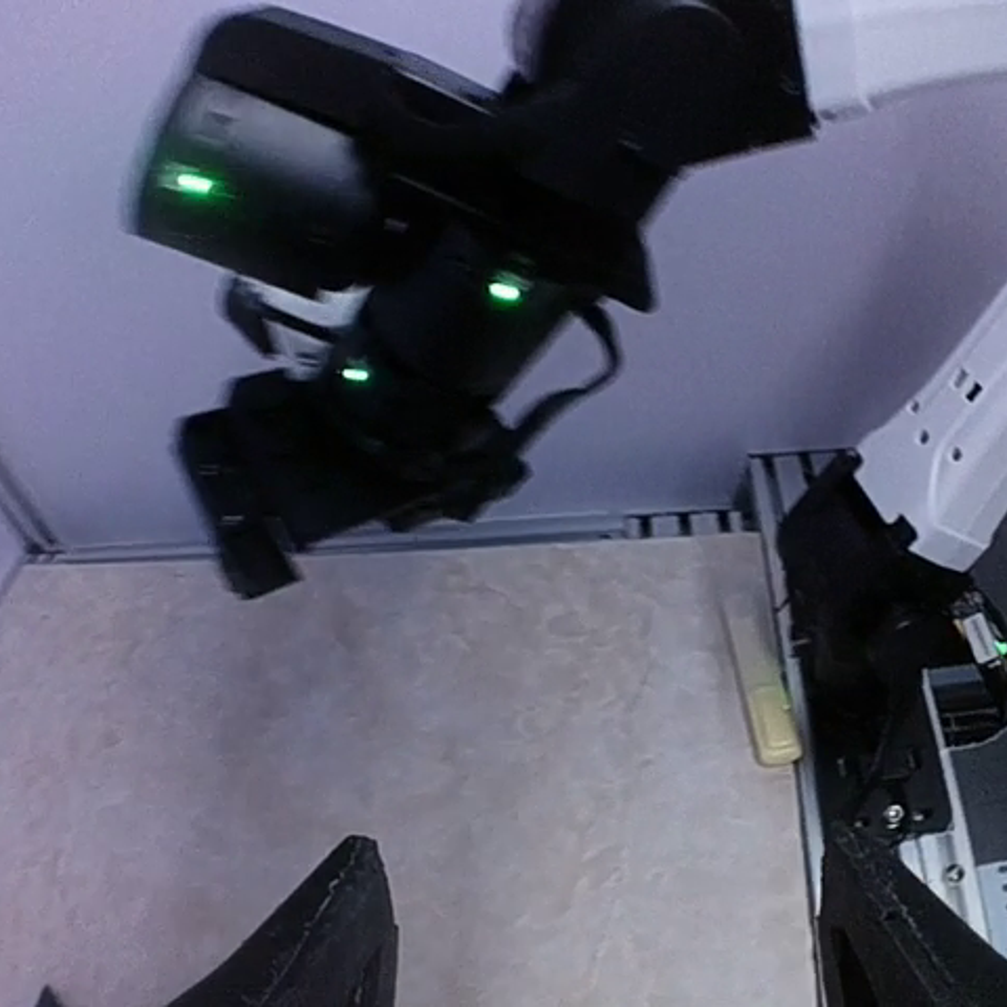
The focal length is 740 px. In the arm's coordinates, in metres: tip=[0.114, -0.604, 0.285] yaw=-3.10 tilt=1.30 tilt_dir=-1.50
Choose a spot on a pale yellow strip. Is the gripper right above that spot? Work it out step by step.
Pale yellow strip: at (766, 695)
Where the gripper would land: below the image
Gap right in the image ≈ 0.067 m
Gap up in the image ≈ 0.194 m
Image right, in the arm's axes = (cos(yaw), sin(yaw)) = (cos(-3.10), sin(-3.10)) = (-0.999, -0.042)
Image up, in the arm's axes = (-sin(yaw), cos(yaw)) = (0.042, -0.999)
Move = gap right * image right + gap up * image up = 0.067 * (-0.999, -0.042) + 0.194 * (0.042, -0.999) = (-0.059, -0.197) m
New position = tip + move = (0.114, -0.604) + (-0.059, -0.197) = (0.055, -0.801) m
Distance to move = sqrt((-0.059)^2 + (-0.197)^2) = 0.206 m
Lined up (within 0.02 m)? 0.206 >= 0.02, so no
